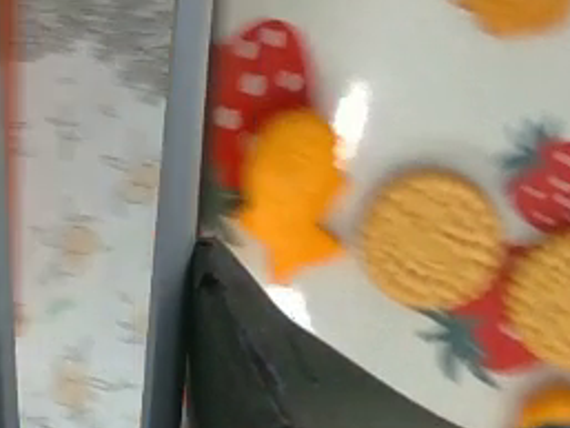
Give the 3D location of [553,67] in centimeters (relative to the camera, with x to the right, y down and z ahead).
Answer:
(9.0, -5.1, 35.1)

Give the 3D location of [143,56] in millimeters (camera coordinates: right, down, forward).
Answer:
(-53, -58, 349)

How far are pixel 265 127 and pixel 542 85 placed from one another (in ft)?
0.32

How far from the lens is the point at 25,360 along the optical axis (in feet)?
1.21

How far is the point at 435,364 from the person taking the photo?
0.37 metres

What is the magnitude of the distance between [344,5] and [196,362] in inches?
9.44

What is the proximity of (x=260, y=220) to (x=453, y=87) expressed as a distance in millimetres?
82

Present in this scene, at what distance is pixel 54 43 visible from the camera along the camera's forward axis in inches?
13.67

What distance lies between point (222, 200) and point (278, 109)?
3.8cm

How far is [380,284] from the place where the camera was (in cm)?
35.4

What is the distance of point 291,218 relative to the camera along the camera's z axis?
344 mm

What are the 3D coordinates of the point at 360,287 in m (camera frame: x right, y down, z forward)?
(0.025, 0.026, 0.363)

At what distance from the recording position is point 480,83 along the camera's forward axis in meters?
0.35

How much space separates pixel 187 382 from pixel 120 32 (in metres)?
0.24

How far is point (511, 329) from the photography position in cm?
36.5

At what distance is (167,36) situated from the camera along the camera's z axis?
34.8cm

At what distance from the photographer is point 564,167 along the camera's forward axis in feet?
1.17
